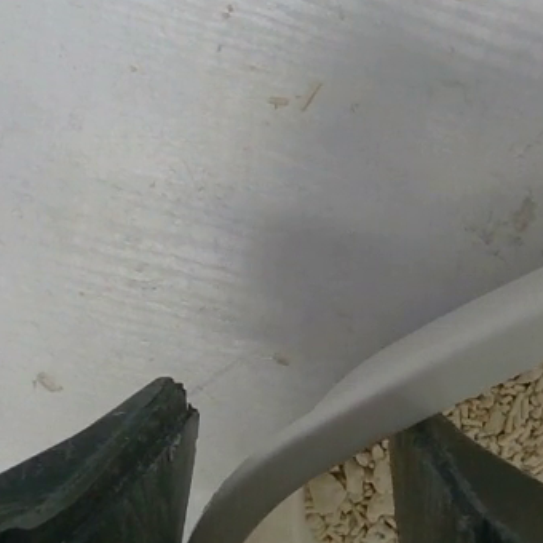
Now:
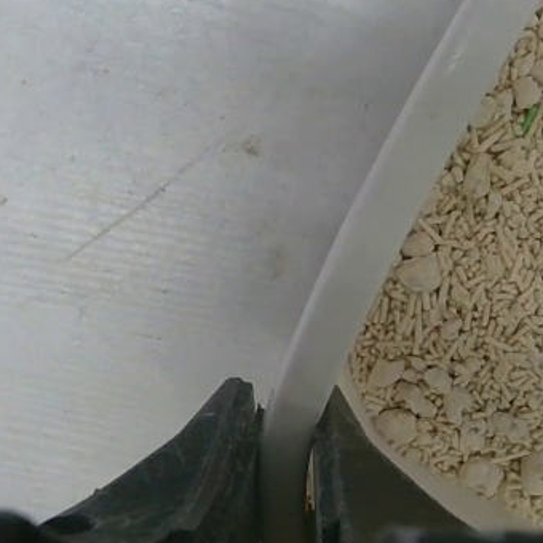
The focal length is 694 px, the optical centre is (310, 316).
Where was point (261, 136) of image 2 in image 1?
[290, 349]
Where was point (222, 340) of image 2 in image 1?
hidden
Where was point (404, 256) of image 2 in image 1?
hidden
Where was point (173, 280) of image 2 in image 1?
[206, 462]
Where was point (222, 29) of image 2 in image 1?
[259, 260]
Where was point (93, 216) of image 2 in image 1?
hidden
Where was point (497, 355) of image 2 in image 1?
out of view
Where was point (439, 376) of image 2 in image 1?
out of view
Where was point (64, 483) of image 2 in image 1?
out of view
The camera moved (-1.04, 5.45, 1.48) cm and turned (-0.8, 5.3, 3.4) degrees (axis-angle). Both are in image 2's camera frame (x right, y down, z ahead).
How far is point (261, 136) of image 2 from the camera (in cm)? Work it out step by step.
Match in image 1: (290, 349)
Lens distortion: small
Without the rotation = (290, 349) rotated by (0.8, -5.3, -3.4) degrees = (227, 343)
Disparity in y = 343 − 136 = 207 px
Pixels from centre = 343 − 316 = 27 px
Depth = (focal length × move down − pixels from centre × move ahead) ÷ disparity = (694 × 5.45 − 27 × 1.48) ÷ 207 = (3782.3 − 39.96) ÷ 207 = 3742.34 ÷ 207 = 18.1 cm
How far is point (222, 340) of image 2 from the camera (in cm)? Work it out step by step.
Match in image 1: hidden, so can't triangulate
Estimated depth ≈ 20.3 cm
